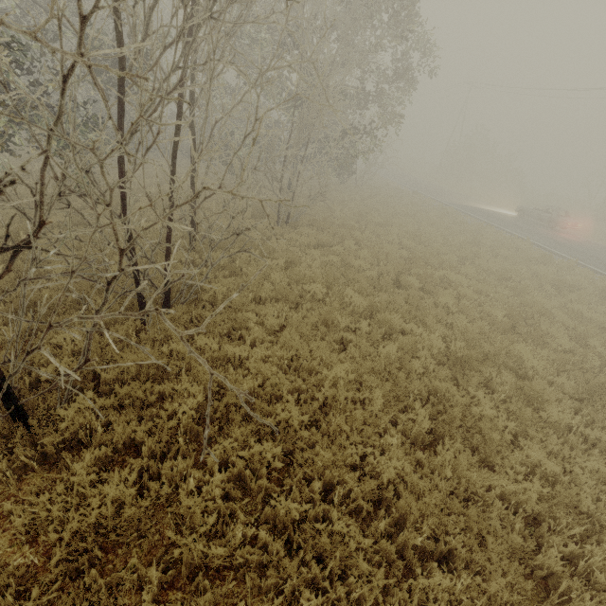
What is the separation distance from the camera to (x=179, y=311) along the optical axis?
6.24 metres

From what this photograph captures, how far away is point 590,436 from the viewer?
5.31 m

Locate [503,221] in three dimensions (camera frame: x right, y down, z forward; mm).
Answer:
(14809, -6057, 22406)

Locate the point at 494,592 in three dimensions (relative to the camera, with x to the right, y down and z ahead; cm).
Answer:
(202, 304, 319)

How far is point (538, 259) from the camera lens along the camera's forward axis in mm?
14234

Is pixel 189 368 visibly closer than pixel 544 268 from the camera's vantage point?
Yes

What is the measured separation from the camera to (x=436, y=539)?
151 inches

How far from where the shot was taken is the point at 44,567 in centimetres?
312

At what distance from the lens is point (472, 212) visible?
938 inches

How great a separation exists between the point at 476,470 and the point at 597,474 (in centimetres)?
206

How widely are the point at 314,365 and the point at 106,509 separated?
11.9ft

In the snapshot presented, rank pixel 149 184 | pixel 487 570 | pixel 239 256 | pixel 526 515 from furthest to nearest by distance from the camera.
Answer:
pixel 149 184, pixel 239 256, pixel 526 515, pixel 487 570

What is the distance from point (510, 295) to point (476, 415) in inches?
285

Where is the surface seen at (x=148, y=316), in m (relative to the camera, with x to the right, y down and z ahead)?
(-3.21, 0.28, 6.28)

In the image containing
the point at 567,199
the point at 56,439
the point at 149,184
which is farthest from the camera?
the point at 567,199

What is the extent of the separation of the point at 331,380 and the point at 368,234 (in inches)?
375

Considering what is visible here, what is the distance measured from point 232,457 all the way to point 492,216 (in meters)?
26.4

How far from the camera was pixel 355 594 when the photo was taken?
3.18 meters

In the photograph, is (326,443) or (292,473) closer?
(292,473)

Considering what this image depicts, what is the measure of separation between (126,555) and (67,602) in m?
0.57

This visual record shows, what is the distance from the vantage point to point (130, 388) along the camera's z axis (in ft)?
14.4

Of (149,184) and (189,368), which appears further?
(149,184)
